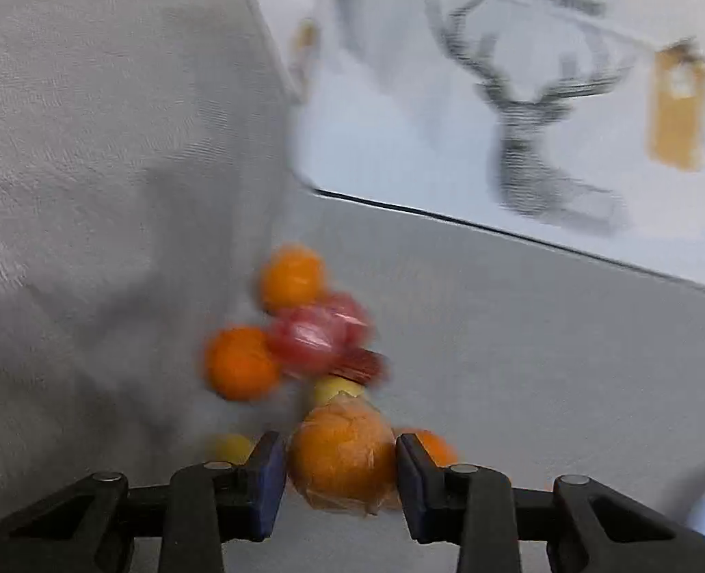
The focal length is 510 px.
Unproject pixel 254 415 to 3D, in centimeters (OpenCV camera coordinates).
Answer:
(-4.3, 5.7, 21.7)

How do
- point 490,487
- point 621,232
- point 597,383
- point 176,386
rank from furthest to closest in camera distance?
point 621,232 > point 597,383 > point 176,386 > point 490,487

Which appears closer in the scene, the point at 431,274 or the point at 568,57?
the point at 431,274

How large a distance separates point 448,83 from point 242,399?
312mm

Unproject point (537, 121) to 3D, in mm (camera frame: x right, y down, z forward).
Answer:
(156, -142, 395)

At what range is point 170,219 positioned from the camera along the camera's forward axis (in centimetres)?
15.4

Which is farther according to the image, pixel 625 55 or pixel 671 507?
pixel 625 55

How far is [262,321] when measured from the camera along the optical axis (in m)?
0.249

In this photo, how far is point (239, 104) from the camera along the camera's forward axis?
8.00 inches

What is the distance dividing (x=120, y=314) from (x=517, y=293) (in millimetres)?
238

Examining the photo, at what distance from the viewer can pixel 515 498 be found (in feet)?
0.313

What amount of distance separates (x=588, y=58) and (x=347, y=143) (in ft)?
0.794

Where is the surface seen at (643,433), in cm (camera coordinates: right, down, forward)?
(16.9, 8.2, 25.0)

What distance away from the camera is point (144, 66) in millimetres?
134

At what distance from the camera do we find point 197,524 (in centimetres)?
7.6

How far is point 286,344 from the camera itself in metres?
0.212

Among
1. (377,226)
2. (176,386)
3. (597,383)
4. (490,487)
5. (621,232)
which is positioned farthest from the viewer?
(621,232)

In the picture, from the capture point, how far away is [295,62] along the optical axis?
0.854 feet

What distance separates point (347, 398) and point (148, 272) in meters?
0.072

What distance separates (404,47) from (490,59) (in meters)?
0.074

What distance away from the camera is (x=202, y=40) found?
0.166 m

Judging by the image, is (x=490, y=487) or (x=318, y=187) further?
(x=318, y=187)

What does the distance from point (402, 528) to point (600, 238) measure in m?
0.274
